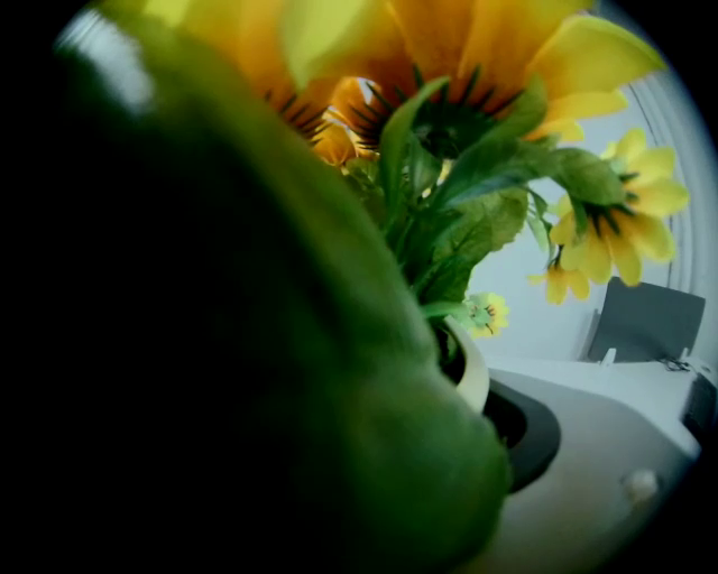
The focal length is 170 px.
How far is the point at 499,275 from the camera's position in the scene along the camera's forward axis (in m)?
0.398

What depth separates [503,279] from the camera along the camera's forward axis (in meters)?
0.395

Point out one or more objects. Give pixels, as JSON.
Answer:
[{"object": "small white pot", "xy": [475, 376]}]
